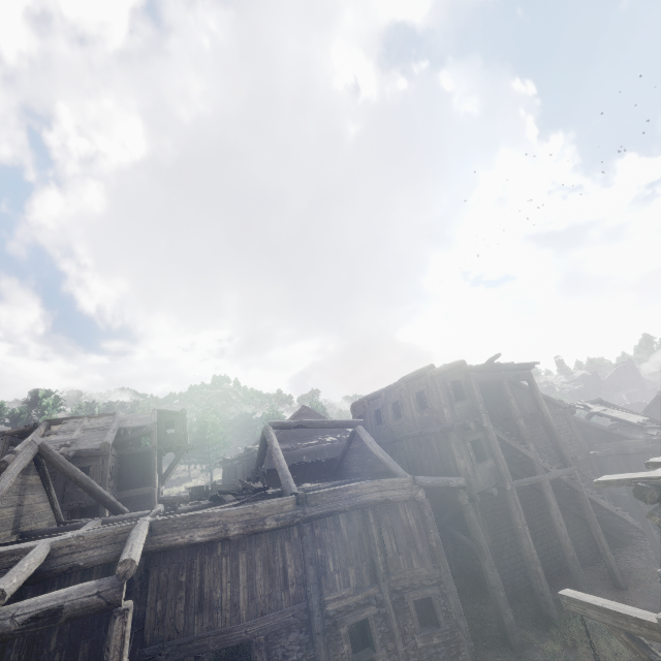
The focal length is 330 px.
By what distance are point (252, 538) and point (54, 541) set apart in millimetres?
5219

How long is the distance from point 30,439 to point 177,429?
8991 millimetres

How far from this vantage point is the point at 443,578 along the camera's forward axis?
11641 millimetres

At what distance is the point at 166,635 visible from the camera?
28.5 ft

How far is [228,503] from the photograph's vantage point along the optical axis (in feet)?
40.0

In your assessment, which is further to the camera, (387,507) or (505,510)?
(505,510)

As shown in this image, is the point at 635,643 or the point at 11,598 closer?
the point at 635,643

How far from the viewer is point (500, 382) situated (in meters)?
17.5

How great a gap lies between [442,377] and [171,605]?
13251mm

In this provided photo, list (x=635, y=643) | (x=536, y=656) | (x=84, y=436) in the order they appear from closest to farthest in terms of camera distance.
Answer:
1. (x=635, y=643)
2. (x=536, y=656)
3. (x=84, y=436)

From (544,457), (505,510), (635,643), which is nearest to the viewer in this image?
(635,643)

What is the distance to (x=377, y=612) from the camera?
1048cm

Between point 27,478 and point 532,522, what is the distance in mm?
22884

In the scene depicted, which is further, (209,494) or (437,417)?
(437,417)

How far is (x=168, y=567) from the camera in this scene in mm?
9297

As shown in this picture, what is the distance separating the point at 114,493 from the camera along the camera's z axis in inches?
870

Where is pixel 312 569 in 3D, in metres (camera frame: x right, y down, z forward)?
(-0.57, 7.48, 10.34)

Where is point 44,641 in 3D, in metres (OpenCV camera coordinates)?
(-6.84, 7.46, 7.91)

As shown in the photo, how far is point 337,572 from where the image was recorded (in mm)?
10648

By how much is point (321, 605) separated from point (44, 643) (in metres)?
6.97

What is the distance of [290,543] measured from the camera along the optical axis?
417 inches

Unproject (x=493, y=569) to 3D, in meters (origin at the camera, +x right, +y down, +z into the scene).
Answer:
(6.07, 8.92, 12.33)

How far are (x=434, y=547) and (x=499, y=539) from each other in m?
6.24
